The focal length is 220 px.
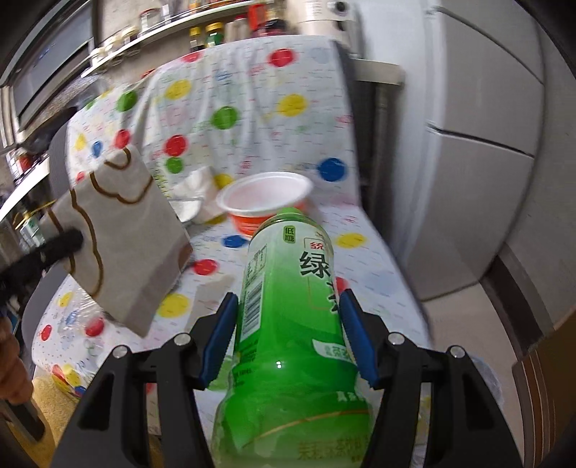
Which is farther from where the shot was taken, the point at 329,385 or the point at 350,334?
the point at 350,334

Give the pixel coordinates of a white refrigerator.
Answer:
[485,144]

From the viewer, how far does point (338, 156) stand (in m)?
0.360

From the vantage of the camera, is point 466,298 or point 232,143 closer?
point 232,143

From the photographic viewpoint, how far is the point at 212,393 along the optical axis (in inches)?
6.59

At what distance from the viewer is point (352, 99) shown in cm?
31.2

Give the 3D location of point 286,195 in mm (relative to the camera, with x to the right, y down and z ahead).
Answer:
(-3, -84, 387)

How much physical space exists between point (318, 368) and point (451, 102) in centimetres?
46.4

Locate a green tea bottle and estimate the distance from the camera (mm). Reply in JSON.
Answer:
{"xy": [288, 309], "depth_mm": 90}

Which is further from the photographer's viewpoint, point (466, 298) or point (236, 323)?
point (466, 298)

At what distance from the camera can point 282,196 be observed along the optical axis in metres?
0.393

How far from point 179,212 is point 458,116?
0.571 metres

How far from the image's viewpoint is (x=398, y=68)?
0.331 meters

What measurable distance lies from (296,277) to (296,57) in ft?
1.262

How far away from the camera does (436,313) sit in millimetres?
652

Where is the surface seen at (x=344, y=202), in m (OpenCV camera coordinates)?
(0.106, -0.074, 0.400)

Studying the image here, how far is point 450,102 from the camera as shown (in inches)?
10.35

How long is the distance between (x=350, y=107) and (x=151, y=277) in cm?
37.5

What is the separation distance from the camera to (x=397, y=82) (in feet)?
1.167

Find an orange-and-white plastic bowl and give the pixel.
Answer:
[265,201]
